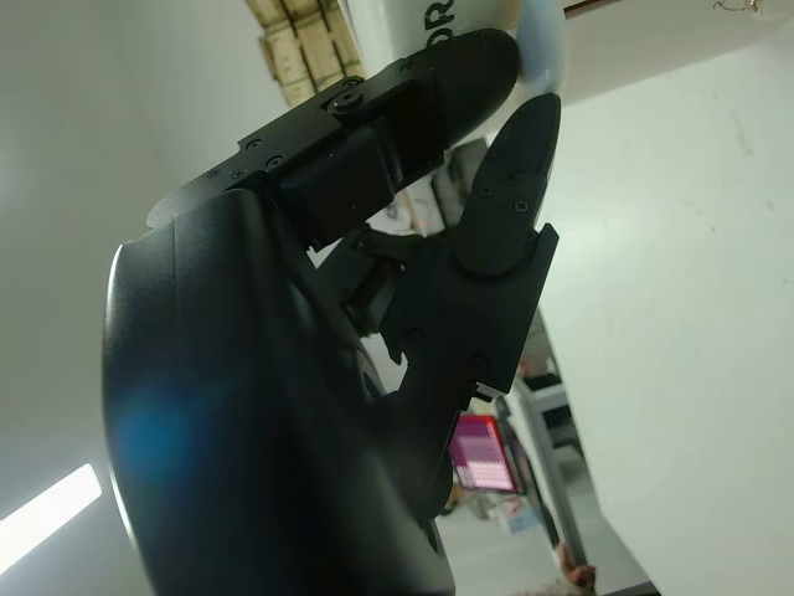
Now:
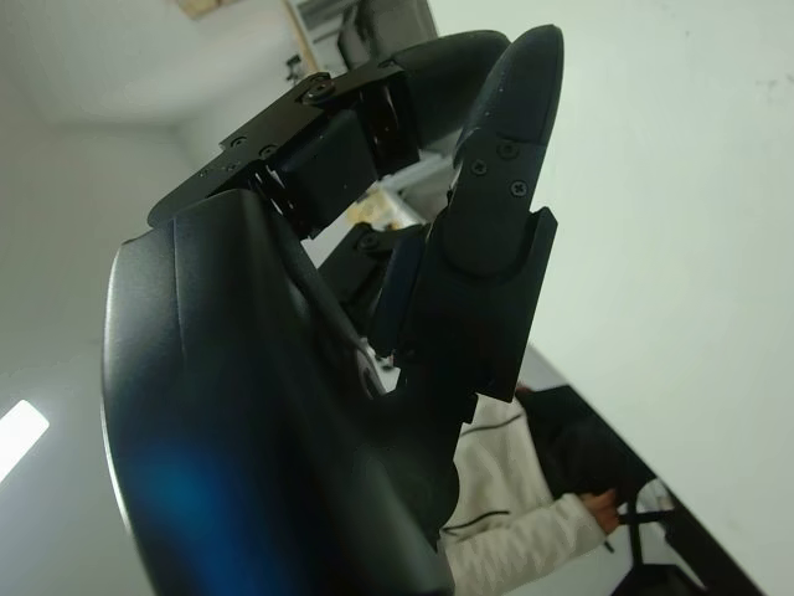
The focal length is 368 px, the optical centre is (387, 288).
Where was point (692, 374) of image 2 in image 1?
out of view
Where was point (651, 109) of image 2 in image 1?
[689, 295]
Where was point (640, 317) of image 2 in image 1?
[720, 515]
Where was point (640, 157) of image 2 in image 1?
[688, 337]
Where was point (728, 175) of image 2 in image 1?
[775, 369]
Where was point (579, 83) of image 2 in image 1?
[621, 263]
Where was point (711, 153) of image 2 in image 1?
[753, 344]
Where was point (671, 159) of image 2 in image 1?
[717, 344]
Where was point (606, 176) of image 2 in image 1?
[659, 350]
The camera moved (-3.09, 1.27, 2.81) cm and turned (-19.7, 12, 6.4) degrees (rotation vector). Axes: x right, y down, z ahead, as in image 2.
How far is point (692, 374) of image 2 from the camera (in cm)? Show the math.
In image 1: out of view, so can't triangulate
Depth: about 31.3 cm
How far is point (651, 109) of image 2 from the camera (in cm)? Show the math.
In image 1: (689, 295)
Lens distortion: small
With the camera's turn undone = (689, 295) rotated by (19.7, -12, -6.4) degrees = (584, 144)
Parallax in x = 584 - 651 = -67 px
Pixels from centre = 584 - 387 = 197 px
Depth = (focal length * move right - pixels from centre * move ahead) / parallax = (368 * (-3.09) - 197 * 2.81) / (-67) = (-1137.12 - 553.57) / (-67) = -1690.69 / (-67) = 25.2 cm
